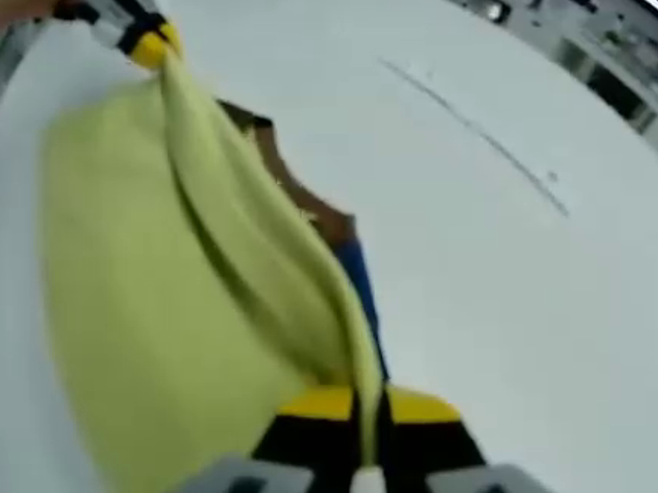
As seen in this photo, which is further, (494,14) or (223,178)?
(494,14)

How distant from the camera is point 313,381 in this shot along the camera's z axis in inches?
5.24

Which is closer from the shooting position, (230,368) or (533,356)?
(230,368)

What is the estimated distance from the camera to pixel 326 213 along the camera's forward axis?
20.4cm

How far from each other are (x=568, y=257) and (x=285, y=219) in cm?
22.2

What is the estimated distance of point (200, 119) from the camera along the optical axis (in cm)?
18.8

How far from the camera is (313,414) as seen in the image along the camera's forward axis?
0.290ft

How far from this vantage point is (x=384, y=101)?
0.959 ft

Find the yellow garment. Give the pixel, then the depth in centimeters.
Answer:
[153, 302], 14.5 centimeters

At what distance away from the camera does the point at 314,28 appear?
396 millimetres

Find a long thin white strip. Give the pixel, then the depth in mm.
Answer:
[472,125], 290 mm

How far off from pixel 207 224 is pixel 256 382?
8.5 cm

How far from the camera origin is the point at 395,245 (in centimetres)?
20.0

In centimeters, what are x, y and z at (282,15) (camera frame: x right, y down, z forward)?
(-8.7, -37.3, 42.1)

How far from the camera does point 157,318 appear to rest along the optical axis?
5.57 inches

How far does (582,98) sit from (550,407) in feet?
1.931

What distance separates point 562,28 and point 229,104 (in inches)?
85.70

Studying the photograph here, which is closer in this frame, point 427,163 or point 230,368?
point 230,368

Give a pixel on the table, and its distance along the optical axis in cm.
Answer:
(550, 302), 18.5 cm

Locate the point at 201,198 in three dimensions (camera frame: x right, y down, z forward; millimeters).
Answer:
(-72, -26, 169)
